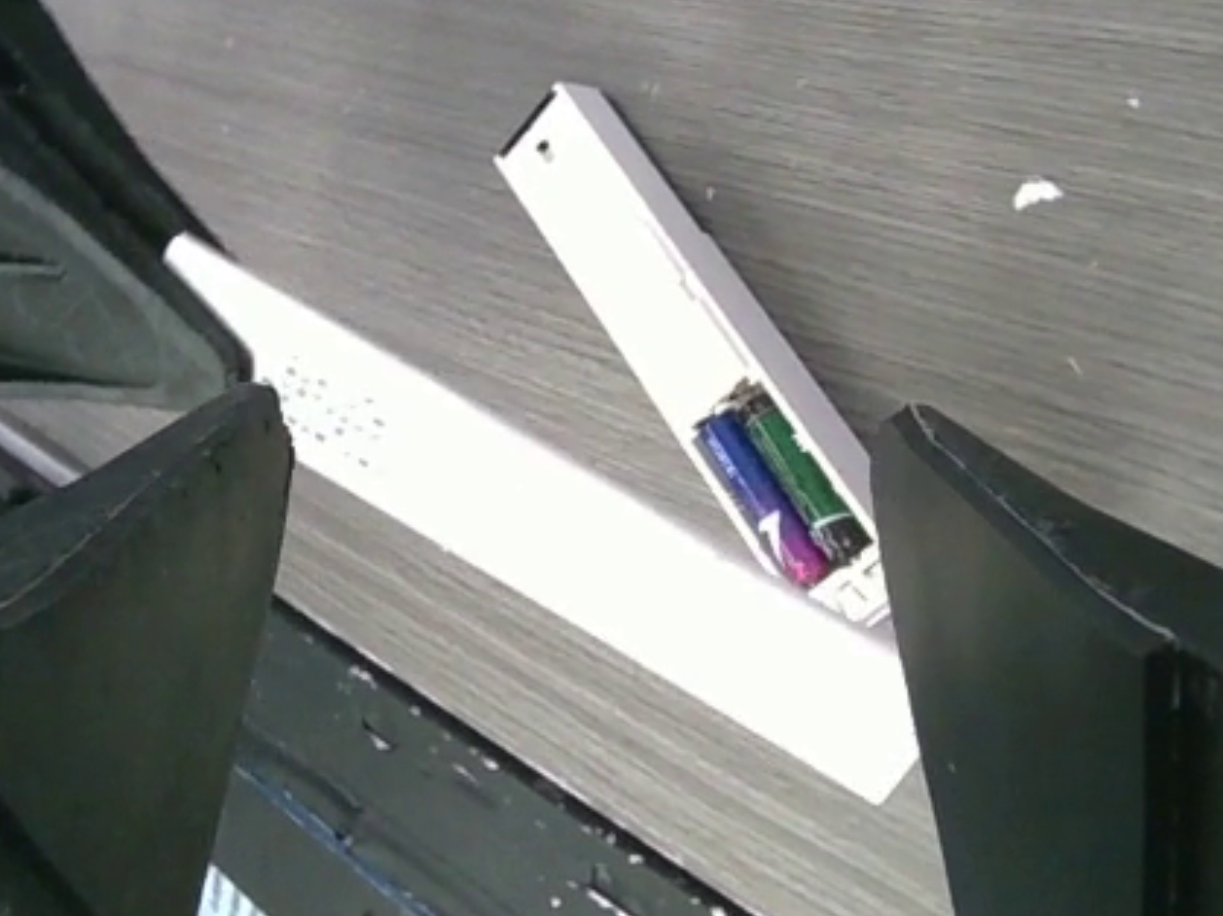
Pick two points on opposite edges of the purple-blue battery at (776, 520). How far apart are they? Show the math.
Actual size ≈ 4.4 cm
Endpoints: (709, 418), (816, 582)
Apparent size = √((816 - 709)² + (582 - 418)²) = 196 px
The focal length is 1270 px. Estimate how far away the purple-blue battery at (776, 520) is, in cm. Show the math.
Depth = focal length × actual size / apparent size = 1270 × 4.4 / 196 = 28.5 cm
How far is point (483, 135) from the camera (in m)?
0.370
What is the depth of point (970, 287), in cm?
28.0
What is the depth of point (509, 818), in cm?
36.5
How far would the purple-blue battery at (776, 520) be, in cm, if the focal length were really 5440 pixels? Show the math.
Depth = focal length × actual size / apparent size = 5440 × 4.4 / 196 = 122.1 cm
